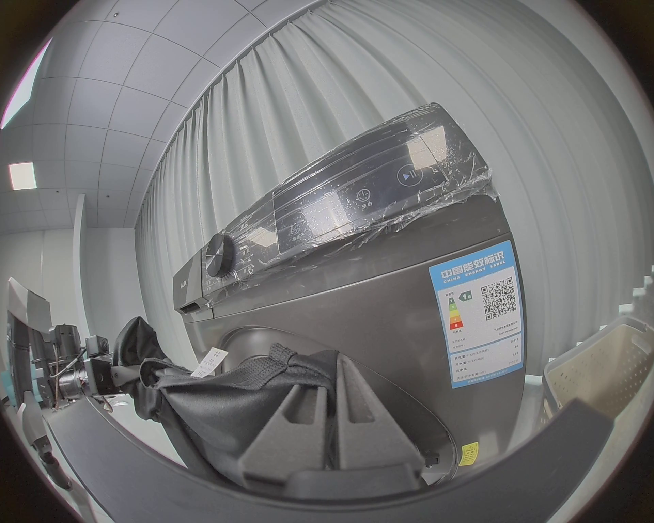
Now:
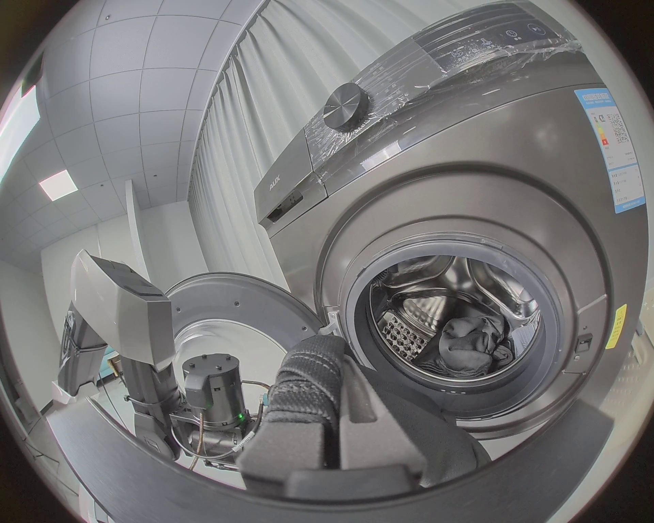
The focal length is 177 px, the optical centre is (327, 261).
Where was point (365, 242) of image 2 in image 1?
[243, 358]
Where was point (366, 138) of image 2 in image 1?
[231, 289]
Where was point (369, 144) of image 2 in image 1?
[234, 293]
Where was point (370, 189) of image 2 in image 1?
[237, 327]
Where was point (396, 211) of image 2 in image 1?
[257, 345]
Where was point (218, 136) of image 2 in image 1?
[173, 175]
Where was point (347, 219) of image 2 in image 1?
[229, 337]
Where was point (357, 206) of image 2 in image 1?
[233, 333]
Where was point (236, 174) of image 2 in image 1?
[181, 221]
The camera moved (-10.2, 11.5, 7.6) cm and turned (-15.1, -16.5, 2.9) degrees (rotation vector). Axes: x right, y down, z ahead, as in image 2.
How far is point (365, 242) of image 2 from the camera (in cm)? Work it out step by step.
In image 1: (243, 358)
Lens distortion: too large to triangulate
Depth by eye: about 23.8 cm
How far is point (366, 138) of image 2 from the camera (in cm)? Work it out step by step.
In image 1: (231, 289)
Lens distortion: too large to triangulate
Depth by eye: about 16.8 cm
